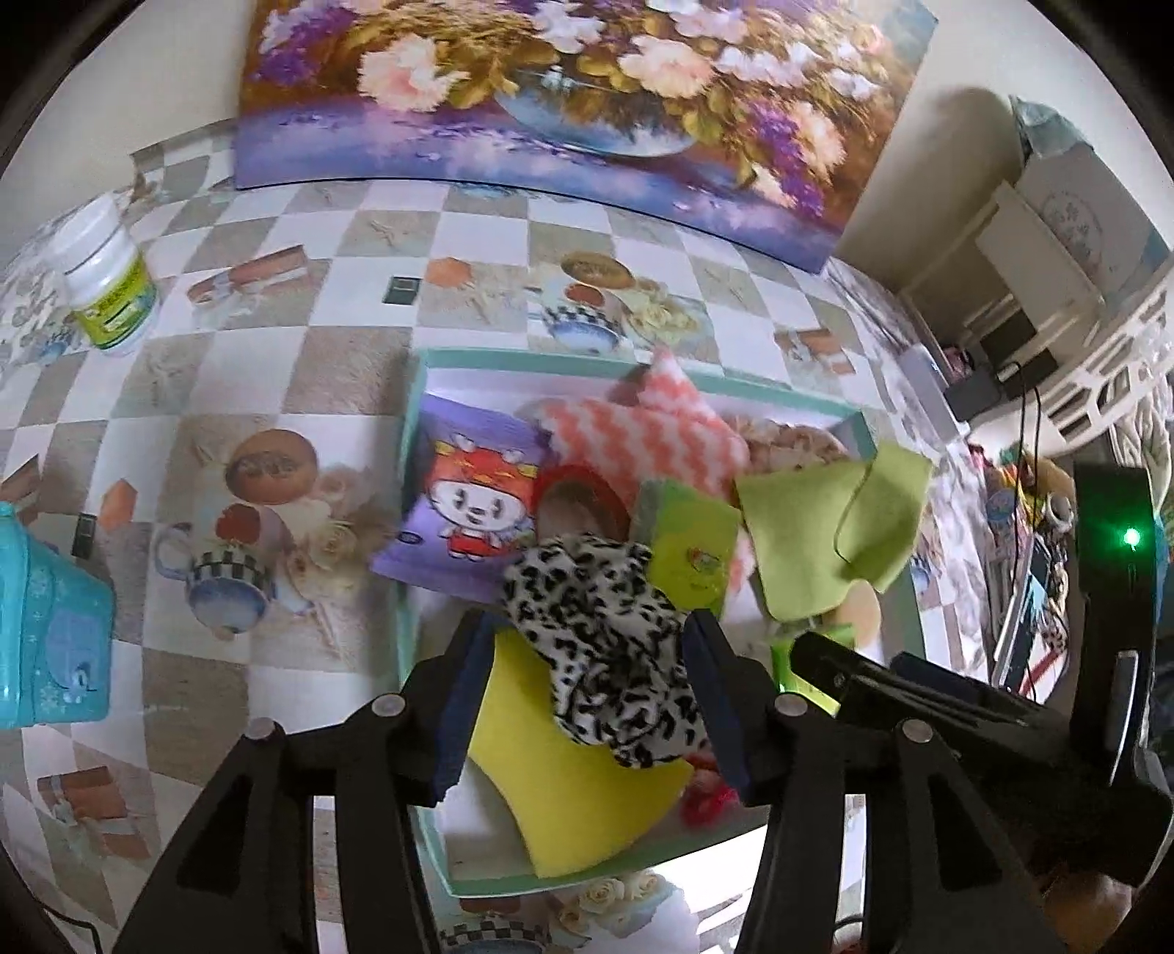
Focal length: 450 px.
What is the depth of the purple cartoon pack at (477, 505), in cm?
16.0
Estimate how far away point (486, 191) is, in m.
0.294
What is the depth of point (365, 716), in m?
0.071
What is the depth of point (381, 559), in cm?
14.0
